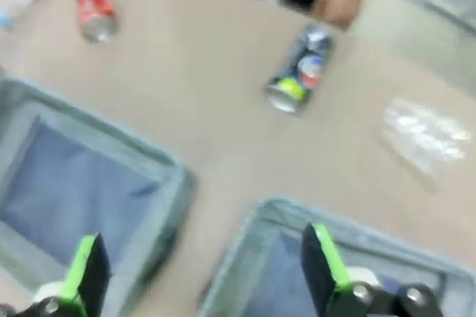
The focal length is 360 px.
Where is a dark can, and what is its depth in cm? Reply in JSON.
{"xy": [291, 87], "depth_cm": 41.0}
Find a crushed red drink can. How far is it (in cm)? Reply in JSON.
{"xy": [96, 16], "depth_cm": 48.0}
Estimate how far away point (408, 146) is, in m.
0.415
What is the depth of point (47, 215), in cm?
44.6
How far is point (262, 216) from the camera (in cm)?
37.8
